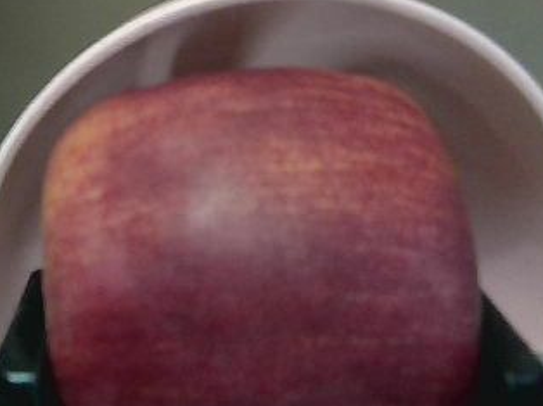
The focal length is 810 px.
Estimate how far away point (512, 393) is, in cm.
11.1
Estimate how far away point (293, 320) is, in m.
0.116
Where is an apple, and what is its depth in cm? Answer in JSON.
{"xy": [263, 289], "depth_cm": 11.6}
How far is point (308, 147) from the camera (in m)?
0.122
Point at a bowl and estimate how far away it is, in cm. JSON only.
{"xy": [509, 142], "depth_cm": 17.3}
